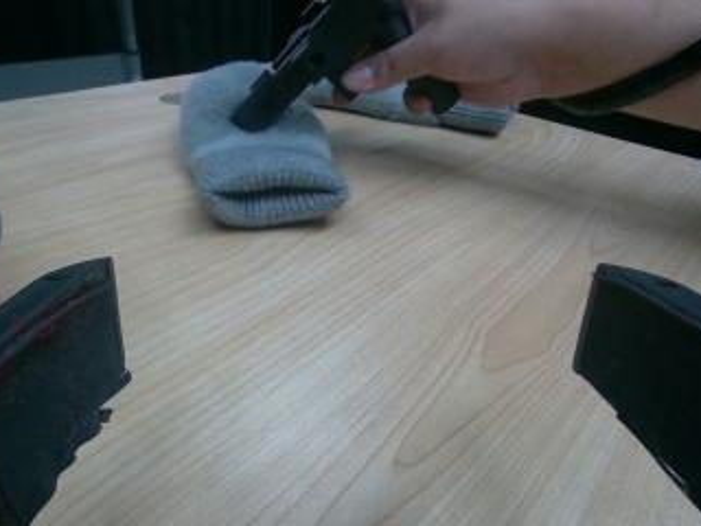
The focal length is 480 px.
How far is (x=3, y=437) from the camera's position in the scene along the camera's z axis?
55 mm

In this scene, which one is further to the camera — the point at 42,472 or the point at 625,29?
the point at 625,29

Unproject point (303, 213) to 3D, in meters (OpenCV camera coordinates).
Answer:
(-0.027, -0.027, 0.262)

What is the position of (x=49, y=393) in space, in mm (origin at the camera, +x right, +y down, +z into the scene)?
(-44, 19, 65)

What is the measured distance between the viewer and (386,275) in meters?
0.24

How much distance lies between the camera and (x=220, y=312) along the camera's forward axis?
200 millimetres

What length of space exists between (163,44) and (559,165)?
1.46 metres

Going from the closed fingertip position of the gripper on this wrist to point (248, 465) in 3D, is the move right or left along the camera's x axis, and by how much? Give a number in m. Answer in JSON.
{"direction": "left", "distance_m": 0.030}

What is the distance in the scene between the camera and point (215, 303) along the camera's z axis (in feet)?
0.67

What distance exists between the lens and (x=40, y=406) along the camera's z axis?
6.3 cm

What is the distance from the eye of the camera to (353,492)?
0.14 metres

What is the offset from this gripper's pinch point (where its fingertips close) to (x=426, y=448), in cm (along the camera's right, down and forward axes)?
(2.5, 5.2, 4.1)

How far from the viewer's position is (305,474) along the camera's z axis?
0.14 metres

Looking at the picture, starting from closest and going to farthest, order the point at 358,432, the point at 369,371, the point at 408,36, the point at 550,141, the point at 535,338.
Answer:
the point at 358,432
the point at 369,371
the point at 535,338
the point at 408,36
the point at 550,141

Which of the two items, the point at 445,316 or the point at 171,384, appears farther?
the point at 445,316

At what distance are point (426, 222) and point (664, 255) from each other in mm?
131

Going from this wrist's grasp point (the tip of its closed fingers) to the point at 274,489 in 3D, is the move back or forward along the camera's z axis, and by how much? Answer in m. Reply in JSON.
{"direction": "forward", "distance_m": 0.023}

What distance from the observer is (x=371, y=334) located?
199mm

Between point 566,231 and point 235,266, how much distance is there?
19.7 cm

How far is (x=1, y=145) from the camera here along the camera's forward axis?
1.080 ft

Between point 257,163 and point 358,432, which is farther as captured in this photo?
point 257,163

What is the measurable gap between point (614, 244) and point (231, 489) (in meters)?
0.25

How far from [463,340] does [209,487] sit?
115 mm

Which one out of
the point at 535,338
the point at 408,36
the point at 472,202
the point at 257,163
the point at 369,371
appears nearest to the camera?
the point at 369,371

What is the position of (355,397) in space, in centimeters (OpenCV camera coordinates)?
(0.2, 4.8, 17.0)

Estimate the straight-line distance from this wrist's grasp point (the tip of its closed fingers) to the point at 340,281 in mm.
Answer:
116
